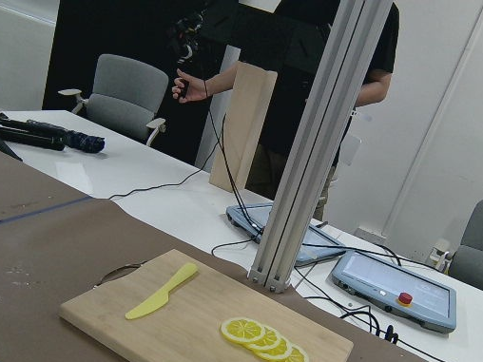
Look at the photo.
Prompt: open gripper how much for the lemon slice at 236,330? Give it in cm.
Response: I'd estimate 5.9 cm.

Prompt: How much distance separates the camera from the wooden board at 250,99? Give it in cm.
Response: The camera is 132.8 cm from the wooden board at 250,99.

